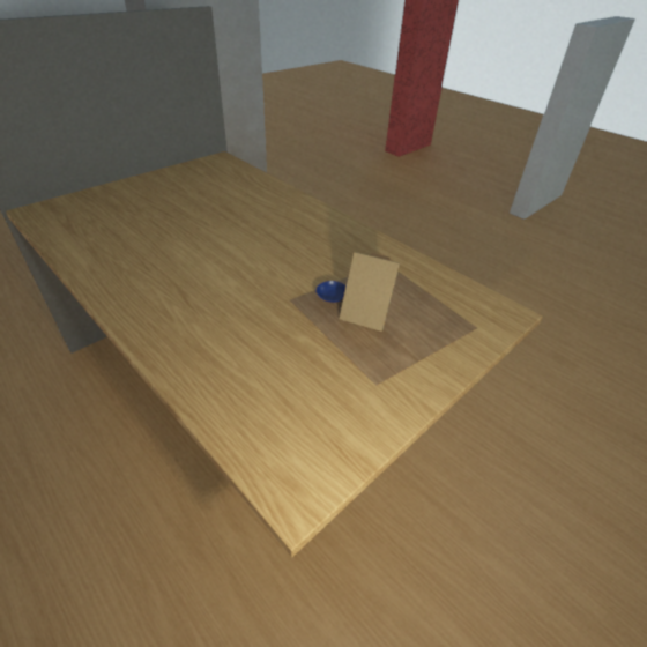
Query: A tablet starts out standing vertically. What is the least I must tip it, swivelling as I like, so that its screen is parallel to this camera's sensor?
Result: ~42°
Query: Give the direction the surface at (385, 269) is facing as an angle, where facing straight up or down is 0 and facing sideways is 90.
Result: ~64°
